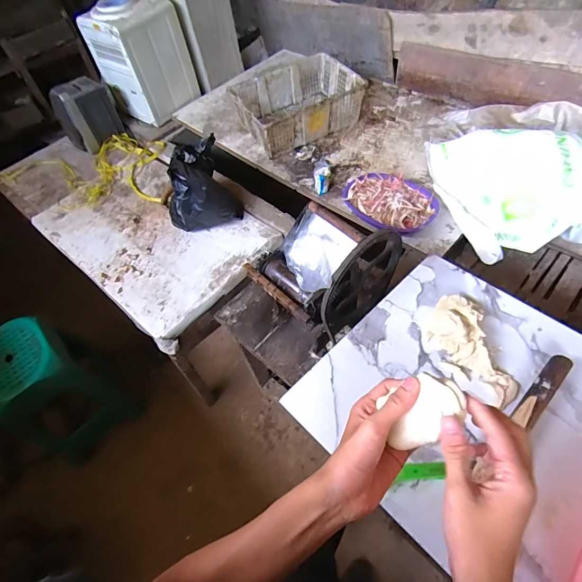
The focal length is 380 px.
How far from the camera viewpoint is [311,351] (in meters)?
1.029

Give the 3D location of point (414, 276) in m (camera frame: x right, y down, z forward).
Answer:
(0.279, -0.032, 0.858)

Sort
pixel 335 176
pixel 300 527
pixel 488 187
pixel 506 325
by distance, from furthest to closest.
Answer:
1. pixel 335 176
2. pixel 488 187
3. pixel 506 325
4. pixel 300 527

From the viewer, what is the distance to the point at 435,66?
1597 millimetres

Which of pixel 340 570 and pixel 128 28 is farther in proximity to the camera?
pixel 128 28

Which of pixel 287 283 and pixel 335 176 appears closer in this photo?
pixel 287 283

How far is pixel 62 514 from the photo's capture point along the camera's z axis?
1.448 meters

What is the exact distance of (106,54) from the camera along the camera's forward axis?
1.729m

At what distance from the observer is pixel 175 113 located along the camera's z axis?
1824 millimetres

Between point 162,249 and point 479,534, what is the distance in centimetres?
127.1

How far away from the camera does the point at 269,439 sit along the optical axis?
58.30 inches

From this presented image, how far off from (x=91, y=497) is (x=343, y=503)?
1.530 m

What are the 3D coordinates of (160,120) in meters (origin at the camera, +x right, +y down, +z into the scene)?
(-0.624, -0.813, 1.799)

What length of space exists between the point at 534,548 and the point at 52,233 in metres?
1.690

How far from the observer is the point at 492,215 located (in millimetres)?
1139

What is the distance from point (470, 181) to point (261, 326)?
788 millimetres

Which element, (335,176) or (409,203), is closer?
(409,203)

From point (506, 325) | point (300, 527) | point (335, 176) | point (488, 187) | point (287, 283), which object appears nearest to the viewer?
point (300, 527)

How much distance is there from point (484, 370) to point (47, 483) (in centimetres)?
161.2

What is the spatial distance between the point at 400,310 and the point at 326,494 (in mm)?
529

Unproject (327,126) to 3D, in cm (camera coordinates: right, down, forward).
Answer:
(14.8, -67.5, 154.8)

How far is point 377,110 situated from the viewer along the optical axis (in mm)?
1647

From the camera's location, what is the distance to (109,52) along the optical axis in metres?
1.700
